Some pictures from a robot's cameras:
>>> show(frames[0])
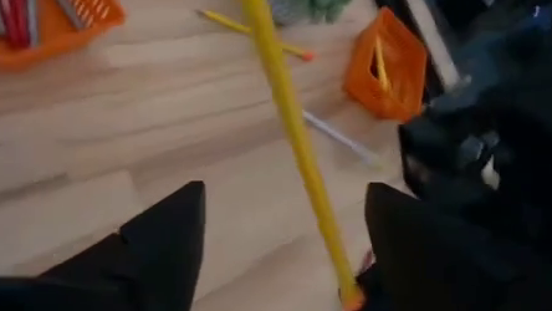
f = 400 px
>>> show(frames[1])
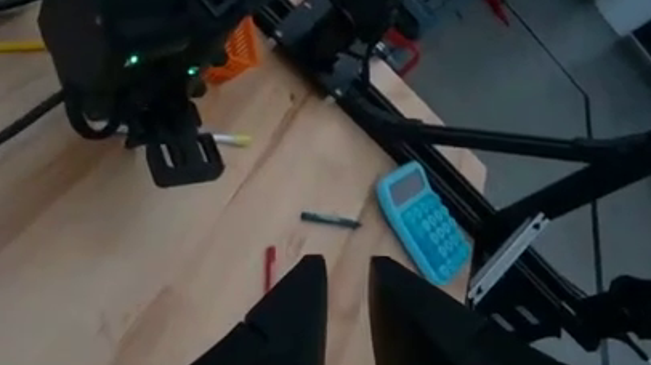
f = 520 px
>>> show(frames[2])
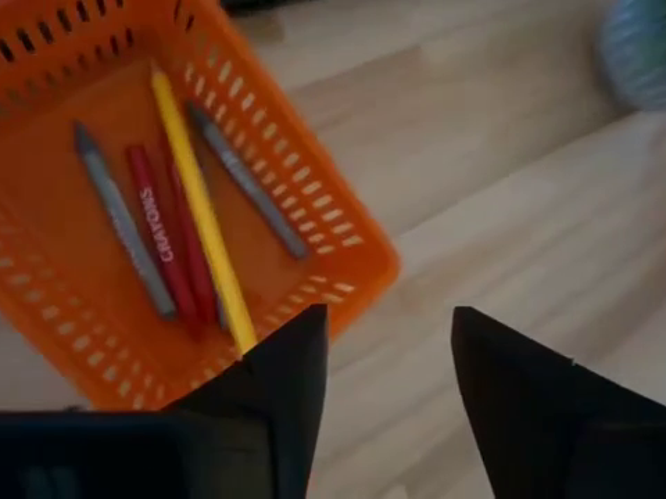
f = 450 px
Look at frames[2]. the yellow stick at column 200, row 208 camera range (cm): 19.4
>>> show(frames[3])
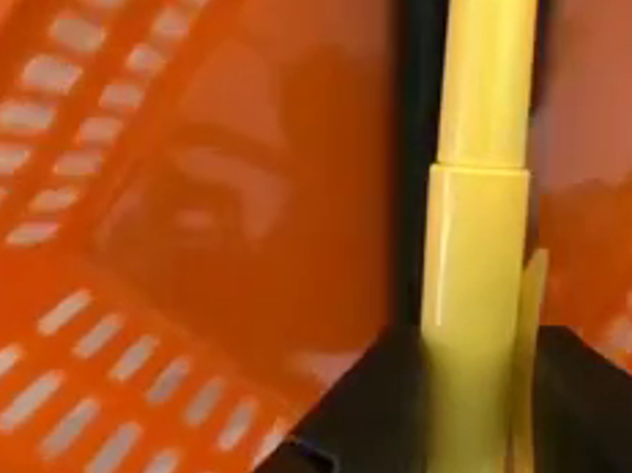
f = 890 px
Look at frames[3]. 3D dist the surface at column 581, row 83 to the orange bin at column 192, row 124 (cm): 7.0
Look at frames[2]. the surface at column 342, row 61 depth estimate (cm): 24.0
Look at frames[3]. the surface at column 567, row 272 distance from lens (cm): 16.0
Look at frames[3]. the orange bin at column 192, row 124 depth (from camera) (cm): 16.1
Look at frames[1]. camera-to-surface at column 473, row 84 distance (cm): 333.1
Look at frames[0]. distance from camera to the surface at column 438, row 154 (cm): 22.7
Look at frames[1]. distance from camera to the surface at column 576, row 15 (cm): 552.4
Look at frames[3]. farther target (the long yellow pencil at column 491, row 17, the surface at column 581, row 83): surface at column 581, row 83
